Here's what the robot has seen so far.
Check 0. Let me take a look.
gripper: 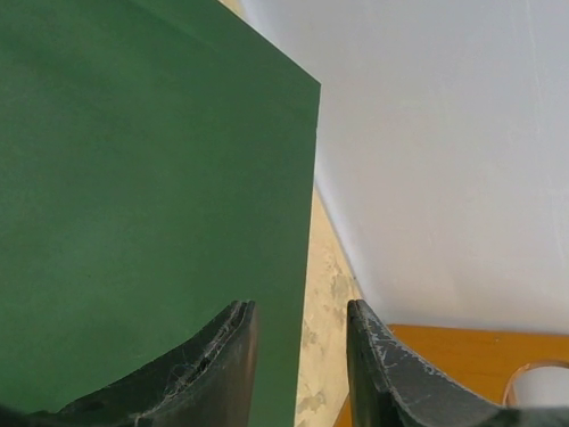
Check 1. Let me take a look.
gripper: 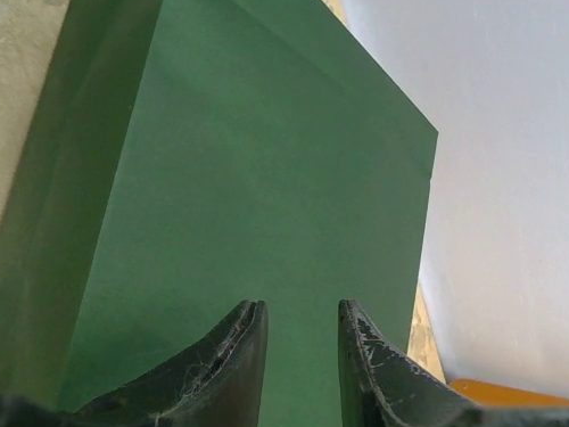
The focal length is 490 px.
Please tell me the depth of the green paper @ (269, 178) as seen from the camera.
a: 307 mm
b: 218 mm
b
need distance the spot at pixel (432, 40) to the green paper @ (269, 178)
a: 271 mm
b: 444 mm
a
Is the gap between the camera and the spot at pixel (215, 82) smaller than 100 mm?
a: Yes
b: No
b
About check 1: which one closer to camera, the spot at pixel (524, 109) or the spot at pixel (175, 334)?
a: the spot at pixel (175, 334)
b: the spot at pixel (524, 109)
a
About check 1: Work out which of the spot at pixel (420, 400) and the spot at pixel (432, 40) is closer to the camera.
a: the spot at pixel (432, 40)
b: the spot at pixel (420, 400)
b
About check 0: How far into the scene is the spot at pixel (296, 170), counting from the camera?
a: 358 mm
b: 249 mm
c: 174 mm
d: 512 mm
a
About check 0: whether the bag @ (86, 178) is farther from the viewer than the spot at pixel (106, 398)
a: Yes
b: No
a
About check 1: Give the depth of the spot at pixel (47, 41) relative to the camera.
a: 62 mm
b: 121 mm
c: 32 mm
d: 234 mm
d
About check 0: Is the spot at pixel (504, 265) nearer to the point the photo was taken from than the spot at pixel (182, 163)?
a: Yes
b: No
b
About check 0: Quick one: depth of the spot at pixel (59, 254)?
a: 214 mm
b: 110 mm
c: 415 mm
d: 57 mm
a
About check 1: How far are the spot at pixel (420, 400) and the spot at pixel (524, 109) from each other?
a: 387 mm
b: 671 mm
a
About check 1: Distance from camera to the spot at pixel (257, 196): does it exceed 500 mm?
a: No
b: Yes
a
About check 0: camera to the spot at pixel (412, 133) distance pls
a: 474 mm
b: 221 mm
a
